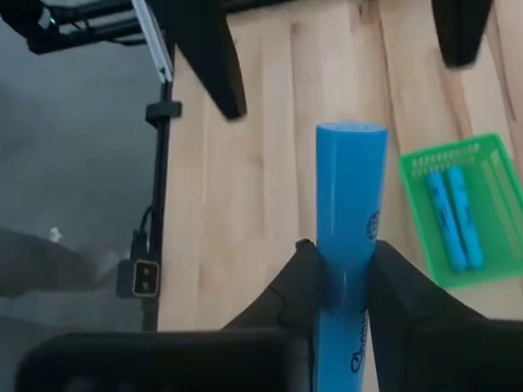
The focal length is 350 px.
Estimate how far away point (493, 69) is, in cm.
46.3
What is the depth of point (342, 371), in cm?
10.1
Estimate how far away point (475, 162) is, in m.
0.422
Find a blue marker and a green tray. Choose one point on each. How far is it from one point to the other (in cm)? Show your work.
Blue marker: at (348, 207), depth ≈ 8.5 cm
Green tray: at (476, 207), depth ≈ 41.2 cm
Gap across the image ≈ 19.3 cm
Depth gap = 41.2 − 8.5 = 32.7 cm
Total distance = √(gap across the image² + depth gap²) = √(19.3² + 32.7²) = 38.0 cm
